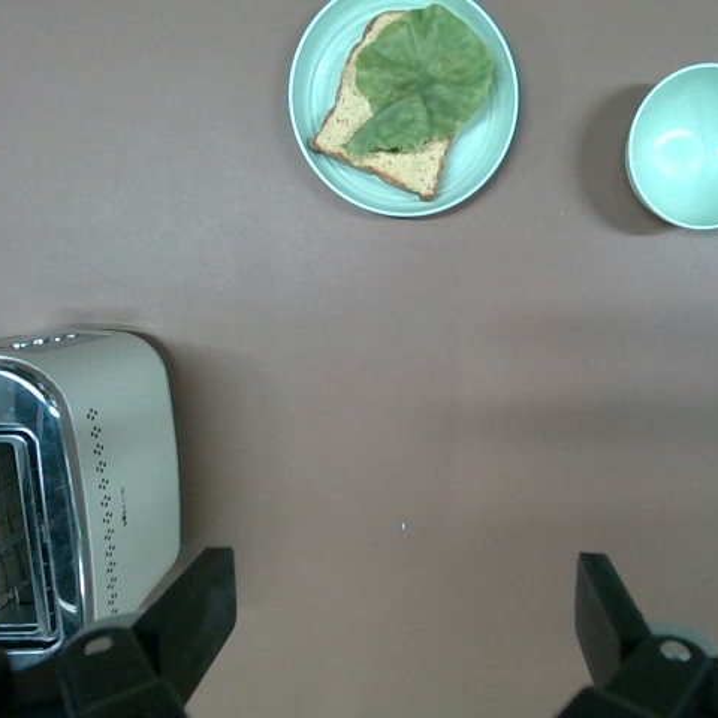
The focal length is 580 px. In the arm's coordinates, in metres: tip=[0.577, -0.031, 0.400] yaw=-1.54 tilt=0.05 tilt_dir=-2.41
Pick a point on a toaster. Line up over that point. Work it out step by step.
Toaster: at (66, 477)
Spot straight below the gripper: (418, 377)
Error right in the picture ≈ -0.240 m
Error up in the picture ≈ -0.038 m
Picture right, in the arm's axes = (cos(yaw), sin(yaw)) = (cos(-1.54), sin(-1.54)) = (0.031, -1.000)
Picture up, in the arm's axes = (-sin(yaw), cos(yaw)) = (1.000, 0.031)
Move = error right × picture right + error up × picture up = -0.240 × (0.031, -1.000) + (-0.038) × (1.000, 0.031) = (-0.045, 0.239) m
Goal = tip + move = (0.577, -0.031) + (-0.045, 0.239) = (0.532, 0.208) m
Distance to move = √((-0.045)² + 0.239²) = 0.243 m
Lined up already (within 0.02 m)? 0.243 ≥ 0.02, so no
